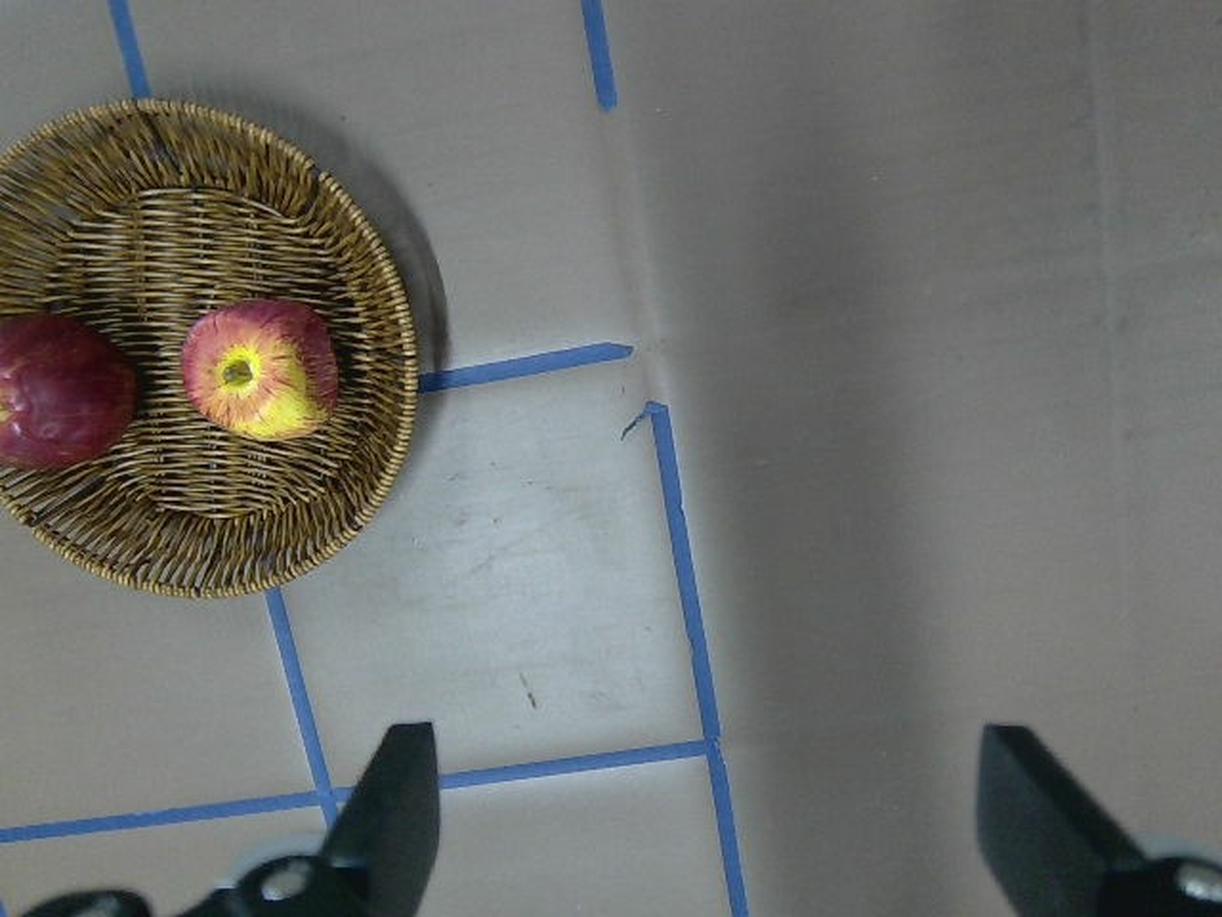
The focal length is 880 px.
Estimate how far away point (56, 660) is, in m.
0.520
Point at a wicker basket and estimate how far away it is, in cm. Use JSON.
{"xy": [149, 214], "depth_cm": 47.0}
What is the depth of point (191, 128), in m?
0.444
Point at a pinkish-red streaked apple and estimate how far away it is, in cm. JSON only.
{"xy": [260, 373], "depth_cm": 42.6}
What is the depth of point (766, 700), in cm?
51.0
